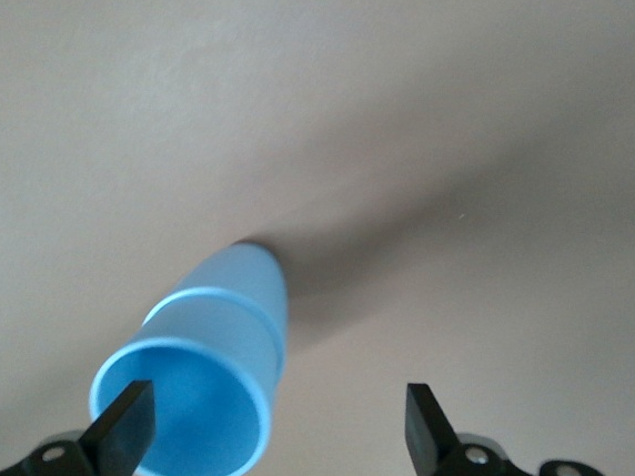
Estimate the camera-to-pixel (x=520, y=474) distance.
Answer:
105mm
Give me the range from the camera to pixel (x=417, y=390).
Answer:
139mm
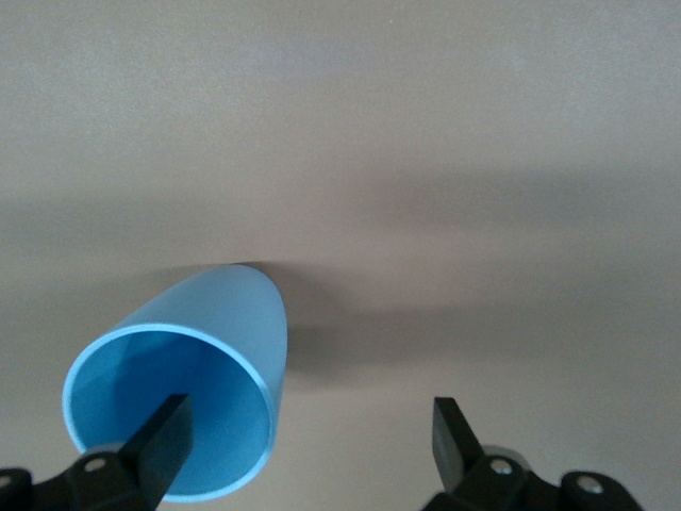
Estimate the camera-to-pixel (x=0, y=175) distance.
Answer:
226mm
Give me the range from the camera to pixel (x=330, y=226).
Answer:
235mm
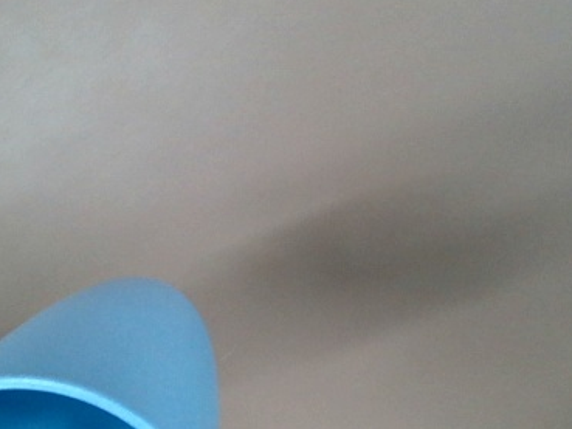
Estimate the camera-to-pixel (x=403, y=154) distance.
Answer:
404mm
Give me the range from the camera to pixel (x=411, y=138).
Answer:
402mm
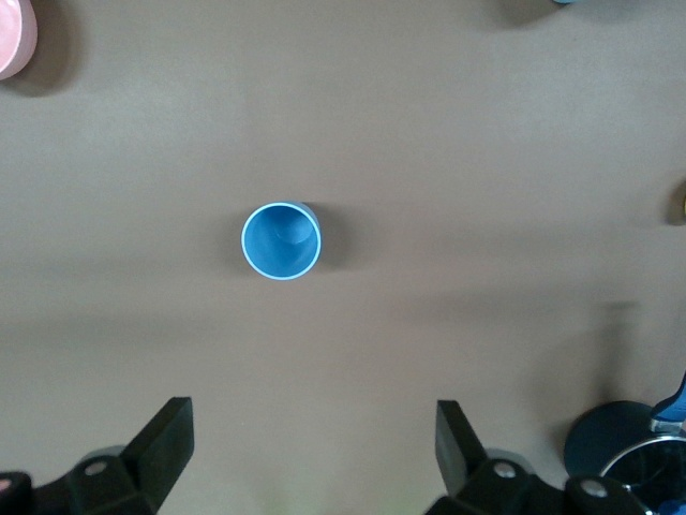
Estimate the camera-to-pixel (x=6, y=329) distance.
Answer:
549mm
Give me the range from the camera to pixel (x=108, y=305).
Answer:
540mm
